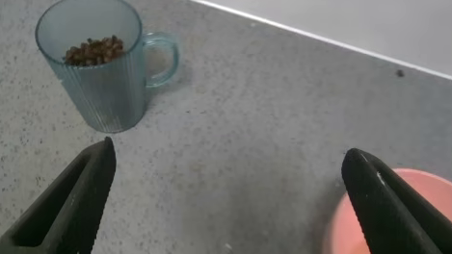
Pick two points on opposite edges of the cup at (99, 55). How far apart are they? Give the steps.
Real size ~ 9.3 cm
Opposite edges: (69, 95), (135, 9)
Size in the image = sqrt((135 - 69)**2 + (95 - 9)**2) = 108 px
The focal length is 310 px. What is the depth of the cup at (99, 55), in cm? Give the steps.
Depth = focal length * real size / size in the image = 310 * 9.3 / 108 = 26.7 cm
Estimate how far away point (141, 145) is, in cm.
33.4
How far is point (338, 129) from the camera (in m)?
0.36
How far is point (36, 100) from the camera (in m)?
0.35
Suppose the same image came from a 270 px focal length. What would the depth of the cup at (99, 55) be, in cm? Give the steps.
Depth = focal length * real size / size in the image = 270 * 9.3 / 108 = 23.2 cm
